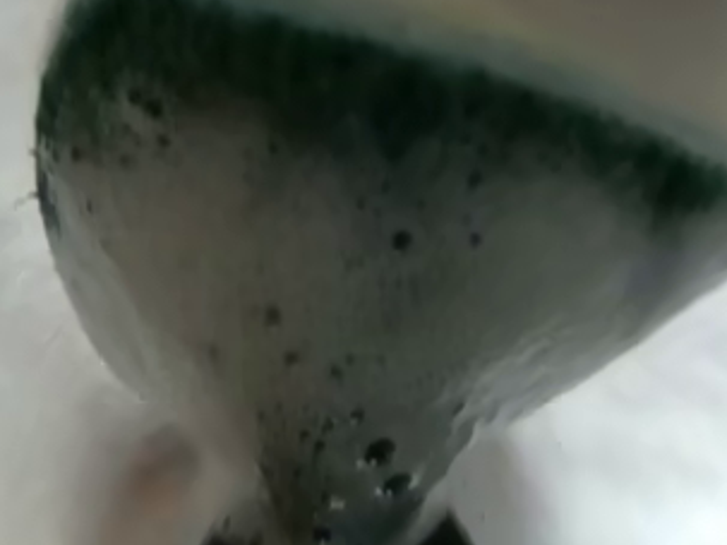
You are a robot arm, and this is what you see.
Q: Not the pixel distance, the real one: how far is the soapy sponge at (380, 270) from the surface at (233, 342) (cm)? Answer in JSON.
A: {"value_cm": 1.6}
Q: Tell me the distance from the camera to the soapy sponge at (380, 270). I need it in cm. Answer in JSON.
A: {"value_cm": 7.3}
Q: Please determine how far apart the surface at (286, 133) and the surface at (550, 351) are. I need it in cm. Answer in JSON.
A: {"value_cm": 3.7}
Q: Report the depth value at the surface at (286, 133). I need it in cm. Answer in JSON.
A: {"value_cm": 7.0}
Q: Could you estimate how far the surface at (550, 351) is from the camera (cm)? Answer in JSON.
A: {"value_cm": 8.5}
Q: I'm trying to figure out if the surface at (51, 529) or the surface at (358, 320) is closer to the camera. Which? Answer in JSON.
A: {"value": "surface at (358, 320)"}
Q: distance from camera to the surface at (233, 342) (cm)? Answer in JSON.
A: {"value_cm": 7.6}
Q: What distance separates the surface at (29, 222) from the camera (cm)? Answer in JSON.
A: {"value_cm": 9.5}
